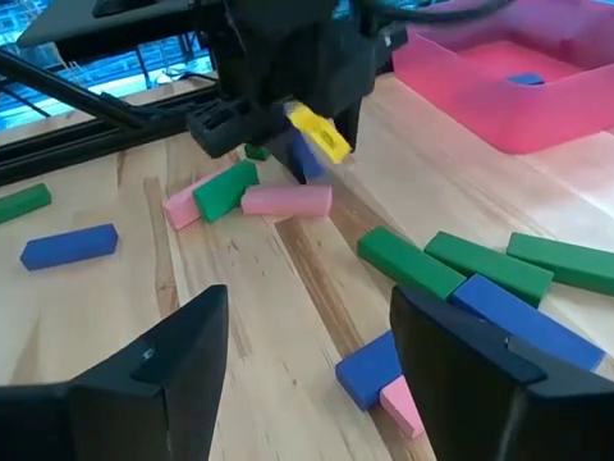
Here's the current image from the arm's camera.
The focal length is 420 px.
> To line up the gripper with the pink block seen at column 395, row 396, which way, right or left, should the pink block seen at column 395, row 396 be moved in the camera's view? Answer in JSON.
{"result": "left"}
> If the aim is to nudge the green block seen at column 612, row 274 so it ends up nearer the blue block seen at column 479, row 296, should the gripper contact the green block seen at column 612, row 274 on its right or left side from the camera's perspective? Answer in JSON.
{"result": "right"}
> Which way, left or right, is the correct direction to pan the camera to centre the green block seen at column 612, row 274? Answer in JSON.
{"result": "right"}
